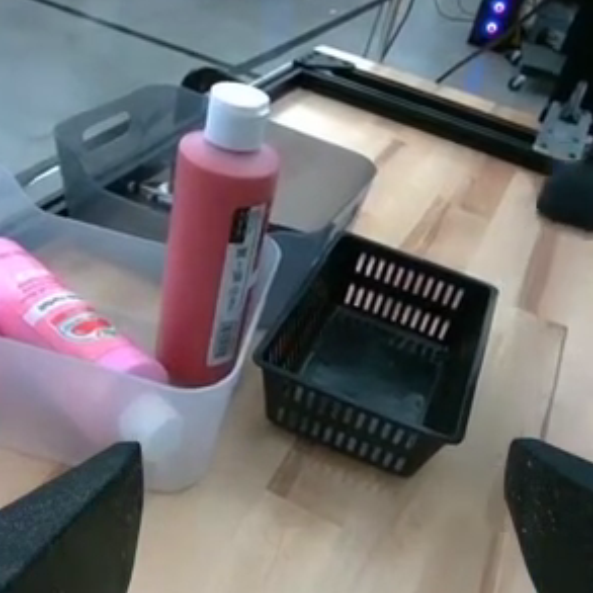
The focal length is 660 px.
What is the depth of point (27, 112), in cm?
258.9
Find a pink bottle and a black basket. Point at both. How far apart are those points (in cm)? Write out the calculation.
Pink bottle: pixel (227, 162), depth ≈ 29.8 cm
Black basket: pixel (371, 353), depth ≈ 43.8 cm
Offset in the image plane ≈ 12.3 cm
Depth offset = 43.8 - 29.8 = 14.0 cm
Total distance = √(offset in the image plane² + depth offset²) = √(12.3² + 14.0²) = 18.6 cm
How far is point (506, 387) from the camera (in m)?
0.44
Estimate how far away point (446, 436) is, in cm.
31.7
